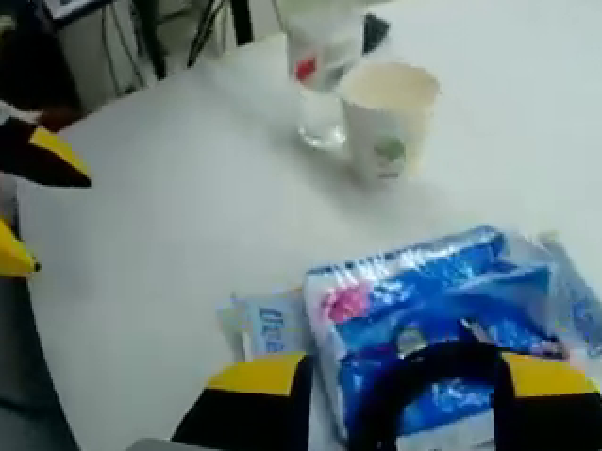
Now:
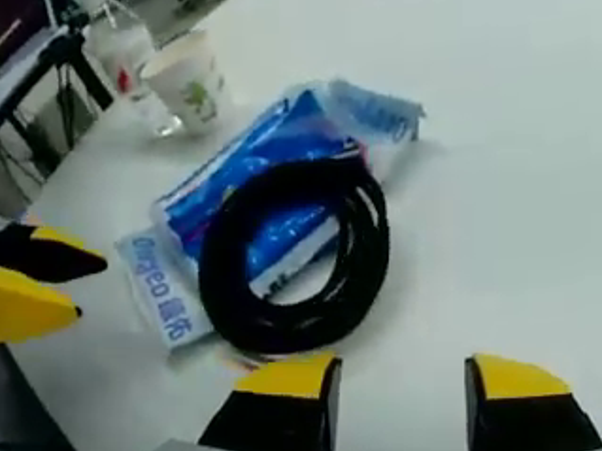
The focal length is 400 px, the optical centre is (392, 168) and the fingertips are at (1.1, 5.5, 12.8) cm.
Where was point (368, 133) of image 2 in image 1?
[572, 337]
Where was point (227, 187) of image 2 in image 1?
[408, 322]
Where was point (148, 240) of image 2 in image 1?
[277, 314]
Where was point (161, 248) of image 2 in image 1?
[292, 329]
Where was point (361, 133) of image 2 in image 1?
[566, 334]
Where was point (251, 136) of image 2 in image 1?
[447, 260]
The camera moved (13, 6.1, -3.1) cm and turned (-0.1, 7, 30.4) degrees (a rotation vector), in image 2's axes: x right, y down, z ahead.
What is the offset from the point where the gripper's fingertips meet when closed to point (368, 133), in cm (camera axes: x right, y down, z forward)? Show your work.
Match in image 1: (572, 337)
Lens distortion: too large to triangulate
Depth ~ 24.5 cm
Right of the camera = (x - centre x) * depth / focal length = (368 - 392) * 24.5 / 400 = -1.5 cm
Down from the camera = (y - centre y) * depth / focal length = (133 - 168) * 24.5 / 400 = -2.1 cm
From the fingertips = (right, down, depth) - fingertips = (-1.5, -2.1, 24.5) - (1.1, 5.5, 12.8) = (-2.6, -7.6, 11.7) cm
Would the fingertips close on that exact spot? no
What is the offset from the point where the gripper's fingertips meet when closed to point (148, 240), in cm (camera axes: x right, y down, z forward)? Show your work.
Match in image 1: (277, 314)
Lens distortion: too large to triangulate
Depth ~ 23.8 cm
Right of the camera ~ -17.0 cm
Down from the camera ~ 5.0 cm
From the fingertips = (right, down, depth) - fingertips = (-17.0, 5.0, 23.8) - (1.1, 5.5, 12.8) = (-18.1, -0.5, 11.0) cm
Would the fingertips close on that exact spot? no
